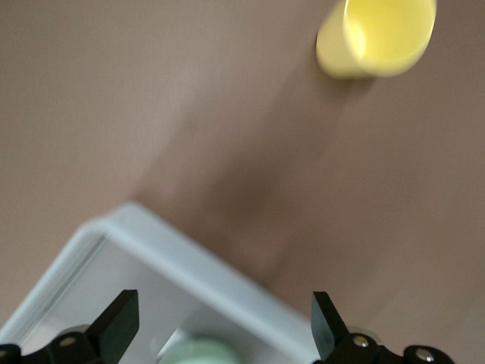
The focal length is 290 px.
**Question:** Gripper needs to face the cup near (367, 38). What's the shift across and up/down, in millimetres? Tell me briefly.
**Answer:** 130 millimeters right and 194 millimeters up, roughly.

